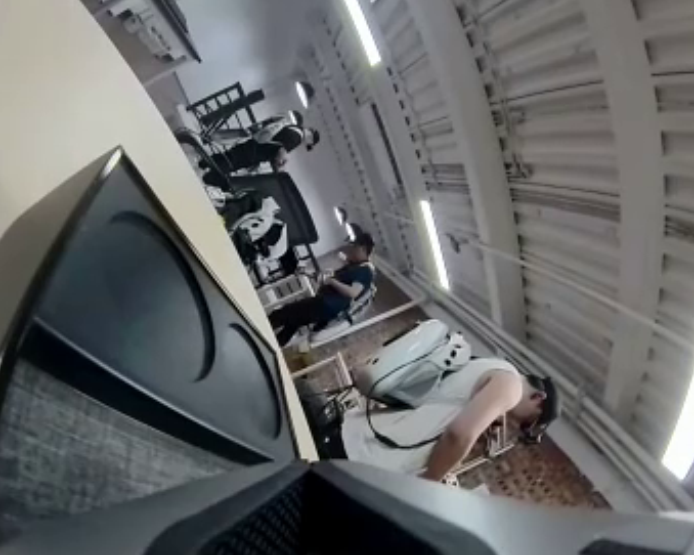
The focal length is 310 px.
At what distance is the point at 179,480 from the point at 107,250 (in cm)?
9.2

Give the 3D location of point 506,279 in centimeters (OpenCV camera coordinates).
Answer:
(171.6, 0.4, 319.6)

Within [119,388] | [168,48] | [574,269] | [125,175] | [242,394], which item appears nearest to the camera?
[119,388]

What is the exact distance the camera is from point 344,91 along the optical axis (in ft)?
15.558

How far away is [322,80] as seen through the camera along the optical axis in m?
4.683

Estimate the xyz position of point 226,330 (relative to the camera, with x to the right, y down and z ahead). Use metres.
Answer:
(-0.070, 0.031, 0.168)

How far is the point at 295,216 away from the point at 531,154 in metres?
2.206

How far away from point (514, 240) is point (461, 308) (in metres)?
1.319

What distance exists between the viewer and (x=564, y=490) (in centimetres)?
207.0

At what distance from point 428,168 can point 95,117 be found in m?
4.596

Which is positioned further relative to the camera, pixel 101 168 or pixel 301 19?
pixel 301 19

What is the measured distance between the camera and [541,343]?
3263mm

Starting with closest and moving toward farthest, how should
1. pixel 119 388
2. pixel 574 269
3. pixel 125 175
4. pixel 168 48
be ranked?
pixel 119 388
pixel 125 175
pixel 574 269
pixel 168 48

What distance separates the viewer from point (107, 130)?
0.769 feet

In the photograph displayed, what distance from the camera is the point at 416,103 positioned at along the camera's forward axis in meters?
3.804

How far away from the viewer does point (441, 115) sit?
3.440 meters

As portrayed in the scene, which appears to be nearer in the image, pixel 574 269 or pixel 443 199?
pixel 574 269

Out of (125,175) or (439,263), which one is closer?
(125,175)

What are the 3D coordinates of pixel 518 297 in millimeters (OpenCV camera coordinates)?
(1935, 206, 3301)

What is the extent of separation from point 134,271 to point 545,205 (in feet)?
10.177

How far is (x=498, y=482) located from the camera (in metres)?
2.412

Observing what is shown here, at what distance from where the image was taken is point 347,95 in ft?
15.628

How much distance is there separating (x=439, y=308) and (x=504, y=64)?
324.5 cm
